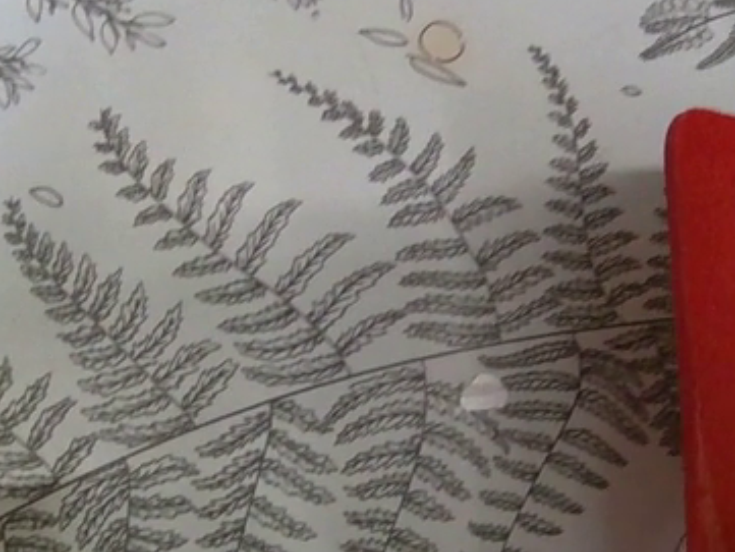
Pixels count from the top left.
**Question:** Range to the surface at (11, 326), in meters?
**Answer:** Somewhere near 0.120 meters.

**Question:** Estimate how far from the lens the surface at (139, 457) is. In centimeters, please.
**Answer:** The surface at (139, 457) sits about 12.0 centimeters away.

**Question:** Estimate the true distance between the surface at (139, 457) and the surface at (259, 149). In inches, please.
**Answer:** ~2.0 inches

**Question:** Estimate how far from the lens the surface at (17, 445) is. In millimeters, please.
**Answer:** I'd say 118 millimeters.

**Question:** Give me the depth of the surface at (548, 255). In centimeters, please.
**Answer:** Depth: 13.0 centimeters.

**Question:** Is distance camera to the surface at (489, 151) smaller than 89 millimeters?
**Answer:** No

